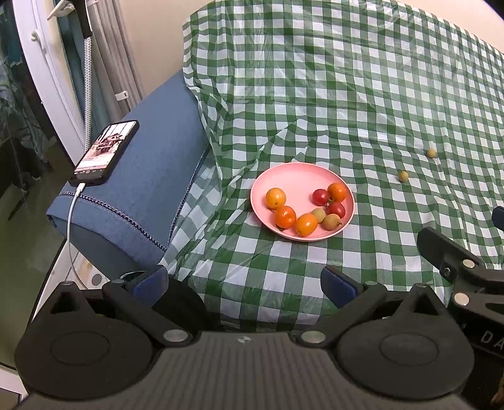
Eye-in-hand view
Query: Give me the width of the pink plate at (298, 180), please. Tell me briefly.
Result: Approximately 19.8 cm.
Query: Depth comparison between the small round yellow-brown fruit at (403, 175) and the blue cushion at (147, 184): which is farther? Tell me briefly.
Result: The small round yellow-brown fruit is deeper.
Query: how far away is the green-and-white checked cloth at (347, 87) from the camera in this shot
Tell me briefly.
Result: The depth is 57.3 cm.
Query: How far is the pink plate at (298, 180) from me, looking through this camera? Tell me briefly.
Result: That's 47.9 cm.
